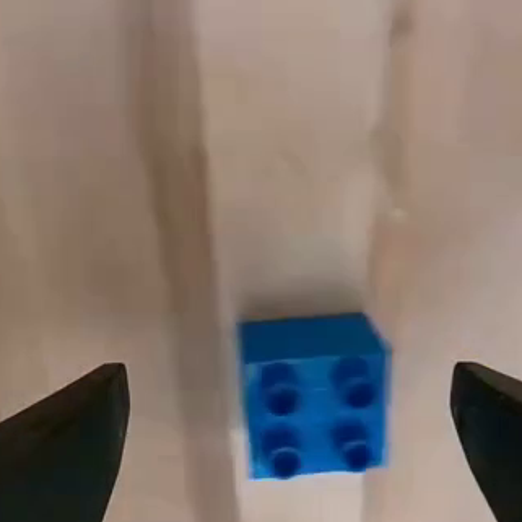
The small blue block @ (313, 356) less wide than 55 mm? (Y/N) Y.
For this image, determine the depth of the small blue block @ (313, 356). 109 mm from the camera.
